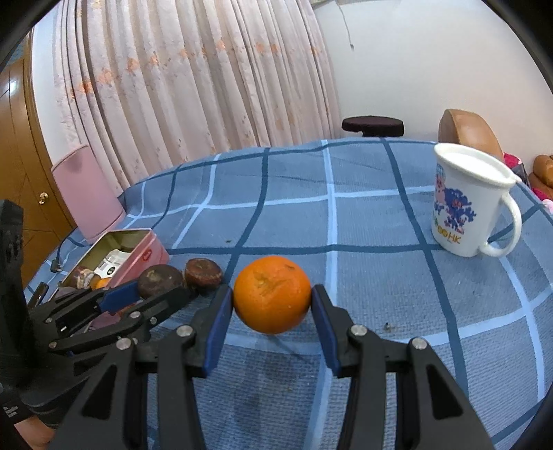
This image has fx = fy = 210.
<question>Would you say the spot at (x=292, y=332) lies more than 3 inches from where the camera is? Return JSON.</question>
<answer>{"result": true}</answer>
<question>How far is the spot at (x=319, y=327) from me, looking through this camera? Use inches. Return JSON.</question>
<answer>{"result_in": 3.7}</answer>
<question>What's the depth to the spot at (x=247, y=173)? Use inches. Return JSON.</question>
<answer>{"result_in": 13.7}</answer>
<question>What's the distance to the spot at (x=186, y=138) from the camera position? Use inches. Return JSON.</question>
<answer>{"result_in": 43.5}</answer>
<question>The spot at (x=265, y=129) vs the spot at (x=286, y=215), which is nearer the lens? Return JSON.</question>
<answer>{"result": "spot at (x=286, y=215)"}</answer>
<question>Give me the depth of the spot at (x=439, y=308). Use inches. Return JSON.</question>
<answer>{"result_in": 4.8}</answer>
